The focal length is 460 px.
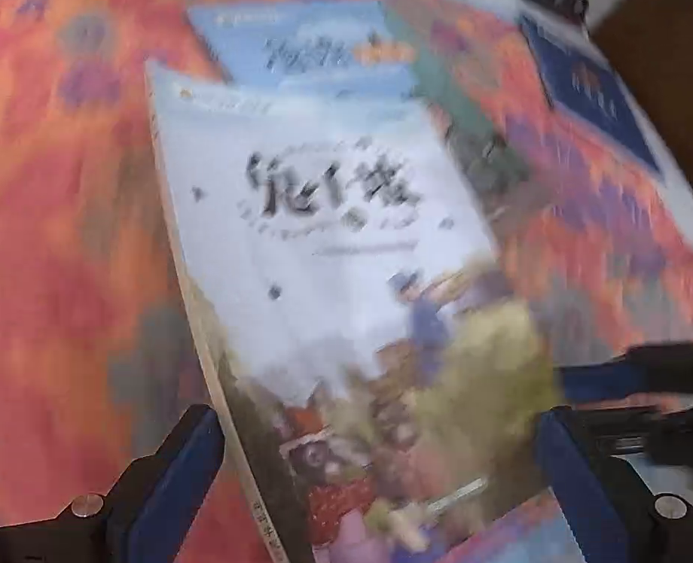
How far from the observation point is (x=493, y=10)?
458 mm

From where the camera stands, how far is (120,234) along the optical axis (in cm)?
17.2

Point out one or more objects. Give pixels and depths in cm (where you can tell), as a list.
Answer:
- rabbit picture book [339,311]
- orange-clothed counter [31,274]: 14.9 cm

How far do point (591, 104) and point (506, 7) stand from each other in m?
0.194

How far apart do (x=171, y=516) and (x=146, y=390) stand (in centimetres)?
8.1

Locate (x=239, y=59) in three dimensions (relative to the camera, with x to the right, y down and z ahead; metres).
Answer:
(-0.064, -0.129, 0.244)

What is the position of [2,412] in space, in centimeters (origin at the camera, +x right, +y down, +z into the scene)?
(-12.1, 4.5, 12.4)

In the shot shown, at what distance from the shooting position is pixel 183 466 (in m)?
0.089

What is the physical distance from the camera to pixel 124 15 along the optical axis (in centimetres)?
22.7

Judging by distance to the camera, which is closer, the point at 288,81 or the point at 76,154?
the point at 76,154

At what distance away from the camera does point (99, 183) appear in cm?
17.8

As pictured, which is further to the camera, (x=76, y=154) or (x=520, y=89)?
(x=520, y=89)

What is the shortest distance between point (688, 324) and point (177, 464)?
0.394m

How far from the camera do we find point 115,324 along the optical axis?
156 millimetres

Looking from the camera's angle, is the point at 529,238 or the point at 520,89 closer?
the point at 529,238

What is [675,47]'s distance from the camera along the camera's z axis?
513mm

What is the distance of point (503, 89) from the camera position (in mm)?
349

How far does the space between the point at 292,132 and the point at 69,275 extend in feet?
0.407
